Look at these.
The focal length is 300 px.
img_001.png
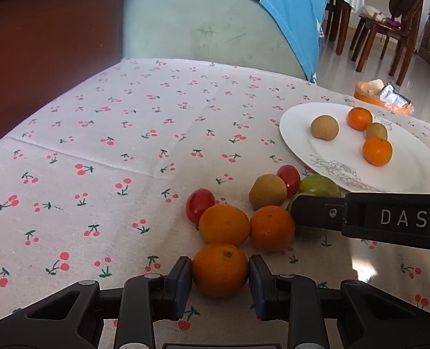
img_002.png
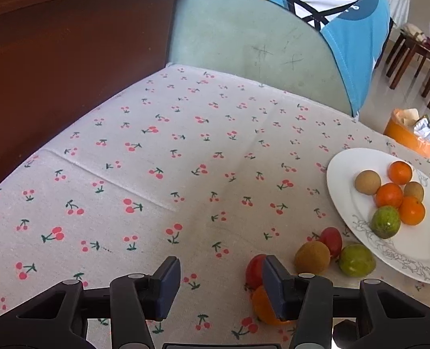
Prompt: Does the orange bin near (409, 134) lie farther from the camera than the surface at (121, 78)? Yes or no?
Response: Yes

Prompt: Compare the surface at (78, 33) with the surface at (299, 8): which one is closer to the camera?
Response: The surface at (78, 33)

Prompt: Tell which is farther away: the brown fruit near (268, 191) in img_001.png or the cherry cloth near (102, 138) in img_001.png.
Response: The cherry cloth

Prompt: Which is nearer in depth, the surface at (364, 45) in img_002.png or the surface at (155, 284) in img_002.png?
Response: The surface at (155, 284) in img_002.png

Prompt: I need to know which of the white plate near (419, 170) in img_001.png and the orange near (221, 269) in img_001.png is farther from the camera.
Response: The white plate

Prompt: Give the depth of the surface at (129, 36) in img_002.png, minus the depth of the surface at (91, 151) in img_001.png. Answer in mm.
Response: 97 millimetres

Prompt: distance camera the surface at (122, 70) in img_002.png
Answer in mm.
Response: Around 364 millimetres

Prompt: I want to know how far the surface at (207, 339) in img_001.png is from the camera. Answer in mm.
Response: Around 137 millimetres

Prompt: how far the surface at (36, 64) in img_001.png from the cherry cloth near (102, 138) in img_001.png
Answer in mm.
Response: Around 143 millimetres

